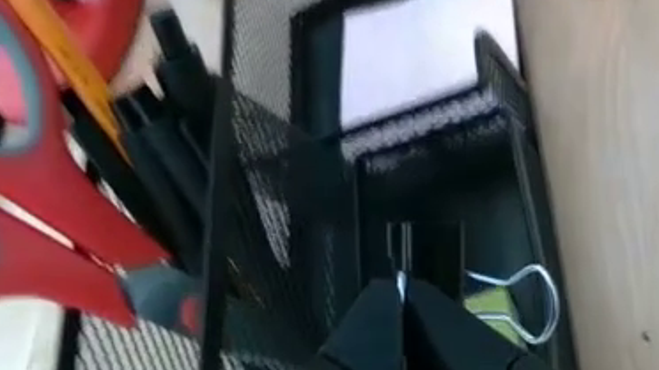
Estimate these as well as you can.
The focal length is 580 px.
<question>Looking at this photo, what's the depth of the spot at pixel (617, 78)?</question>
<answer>Roughly 7.2in</answer>
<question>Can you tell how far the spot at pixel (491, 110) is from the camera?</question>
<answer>Roughly 7.3in</answer>
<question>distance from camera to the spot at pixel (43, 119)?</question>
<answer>Roughly 5.8in</answer>
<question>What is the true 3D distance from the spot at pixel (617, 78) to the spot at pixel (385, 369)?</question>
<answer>Roughly 6.0in</answer>
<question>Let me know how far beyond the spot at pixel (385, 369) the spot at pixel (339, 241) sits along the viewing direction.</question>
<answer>Roughly 5.5in</answer>
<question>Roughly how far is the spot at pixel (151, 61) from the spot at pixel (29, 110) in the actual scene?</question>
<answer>Roughly 8.5in</answer>
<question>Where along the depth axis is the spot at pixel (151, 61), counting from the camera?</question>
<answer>Roughly 13.9in</answer>
